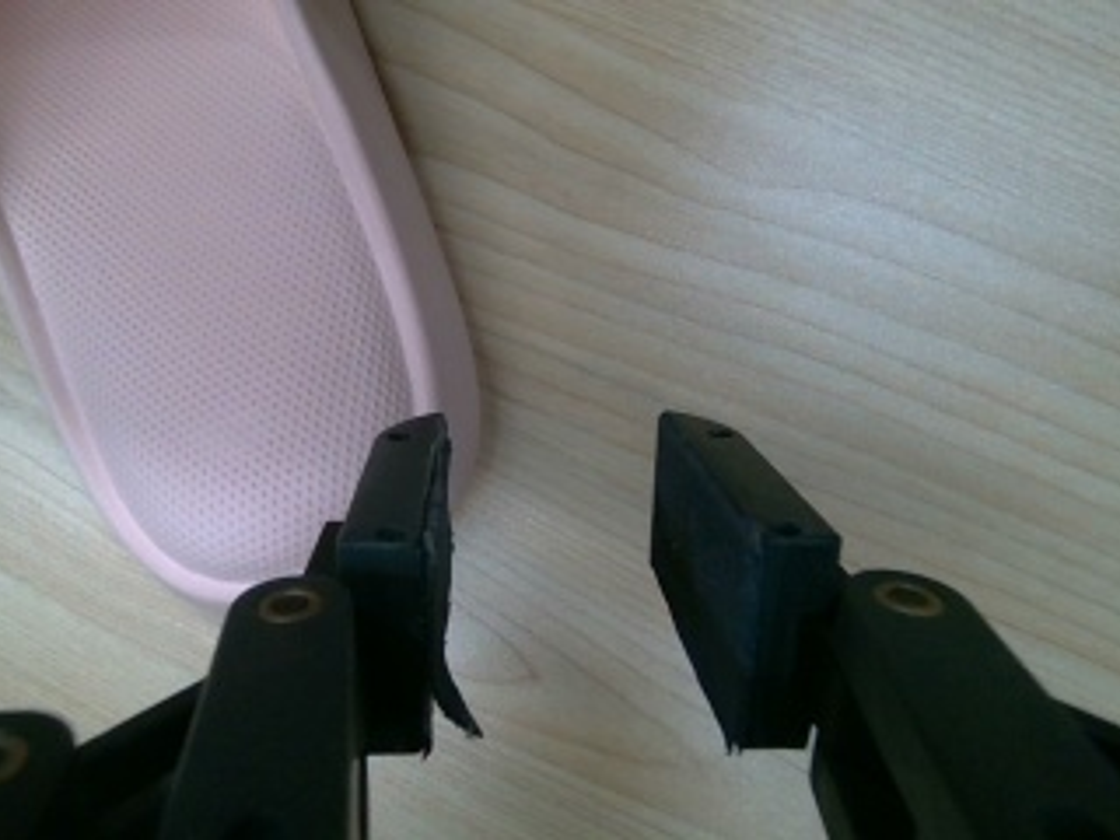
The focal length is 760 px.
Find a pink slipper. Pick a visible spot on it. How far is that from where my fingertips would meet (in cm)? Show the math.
Where the fingertips would meet: at (548, 464), depth: about 11.2 cm
Pink slipper: at (159, 138), depth: about 15.5 cm
Forward = object depth - fingertip depth = 15.5 - 11.2 = 4.3 cm
Right of the fingertips: about -7.6 cm
Down from the fingertips: about -6.4 cm
Total distance = sqrt(forward^2 + right^2 + down^2) = sqrt(4.3^2 + (-7.6)^2 + (-6.4)^2) = 10.8 cm
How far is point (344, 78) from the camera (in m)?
0.15
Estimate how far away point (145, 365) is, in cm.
15.1
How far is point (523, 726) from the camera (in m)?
0.17
